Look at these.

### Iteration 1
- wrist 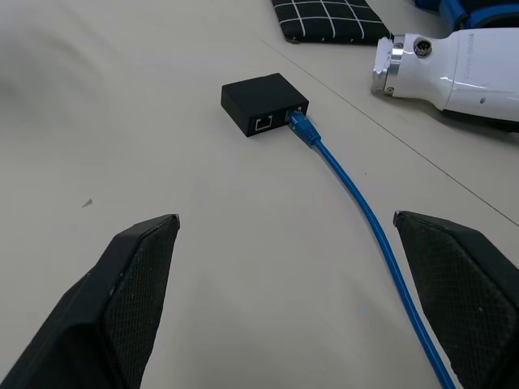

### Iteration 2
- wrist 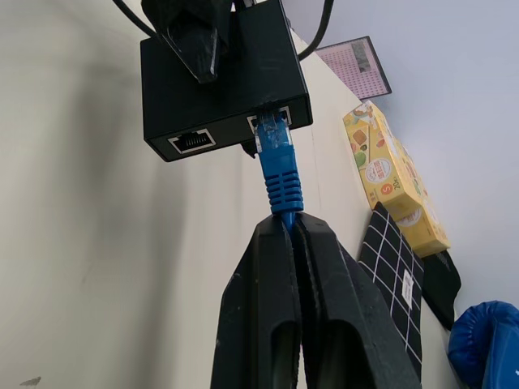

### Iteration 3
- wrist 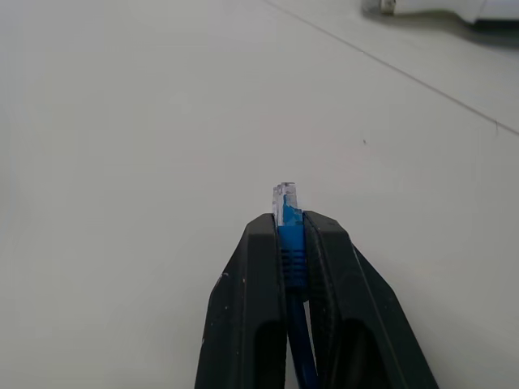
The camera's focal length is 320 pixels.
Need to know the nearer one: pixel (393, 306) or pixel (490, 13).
pixel (393, 306)
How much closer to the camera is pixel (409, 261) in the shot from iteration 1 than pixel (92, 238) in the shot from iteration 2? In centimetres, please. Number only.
8.0
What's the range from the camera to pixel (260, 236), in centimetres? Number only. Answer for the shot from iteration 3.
7.6
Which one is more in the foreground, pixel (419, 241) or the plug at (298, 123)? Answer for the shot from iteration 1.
pixel (419, 241)
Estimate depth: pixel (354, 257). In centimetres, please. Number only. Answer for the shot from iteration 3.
7.0
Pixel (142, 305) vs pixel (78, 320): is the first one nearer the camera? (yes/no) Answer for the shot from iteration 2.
No
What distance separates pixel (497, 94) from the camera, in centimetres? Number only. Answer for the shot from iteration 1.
24.8
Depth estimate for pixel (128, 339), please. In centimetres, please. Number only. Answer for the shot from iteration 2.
16.6
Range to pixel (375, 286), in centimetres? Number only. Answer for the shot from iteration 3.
6.5
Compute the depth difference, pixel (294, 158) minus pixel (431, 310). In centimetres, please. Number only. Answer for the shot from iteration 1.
15.3
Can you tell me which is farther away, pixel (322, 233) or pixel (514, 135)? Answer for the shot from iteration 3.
pixel (514, 135)
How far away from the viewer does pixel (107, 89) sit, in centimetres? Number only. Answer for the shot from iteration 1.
26.1
